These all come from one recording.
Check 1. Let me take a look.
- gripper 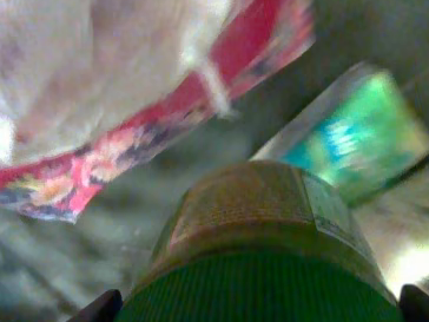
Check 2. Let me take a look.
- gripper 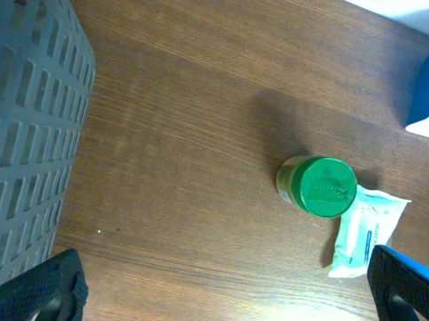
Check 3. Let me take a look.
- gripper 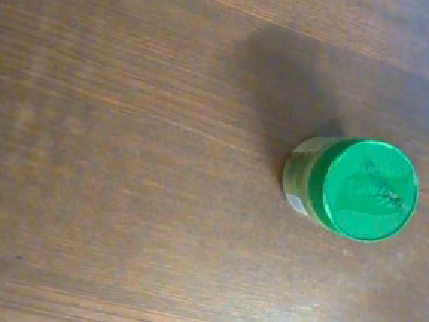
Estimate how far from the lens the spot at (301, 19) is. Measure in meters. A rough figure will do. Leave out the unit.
0.39

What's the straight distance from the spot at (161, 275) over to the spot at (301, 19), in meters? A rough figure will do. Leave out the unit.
0.23

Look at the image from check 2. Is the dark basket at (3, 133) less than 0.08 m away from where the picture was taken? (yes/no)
no

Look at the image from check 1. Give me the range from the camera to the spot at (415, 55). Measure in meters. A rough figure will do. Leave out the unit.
0.19

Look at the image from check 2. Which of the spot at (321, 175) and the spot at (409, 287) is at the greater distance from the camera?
spot at (321, 175)

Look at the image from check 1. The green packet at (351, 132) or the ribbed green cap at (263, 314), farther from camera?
green packet

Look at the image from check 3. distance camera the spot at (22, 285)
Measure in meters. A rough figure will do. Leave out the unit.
0.36

